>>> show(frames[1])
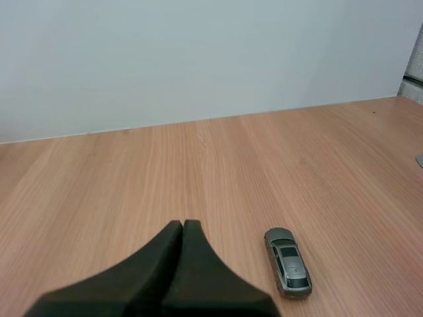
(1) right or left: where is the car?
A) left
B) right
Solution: B)
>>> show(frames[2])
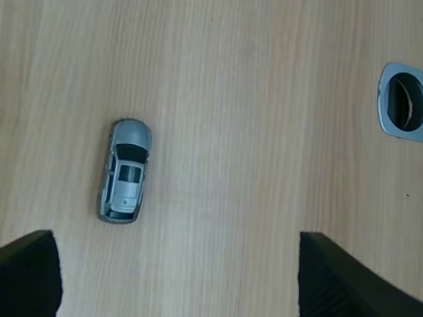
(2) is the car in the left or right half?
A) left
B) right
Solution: A)
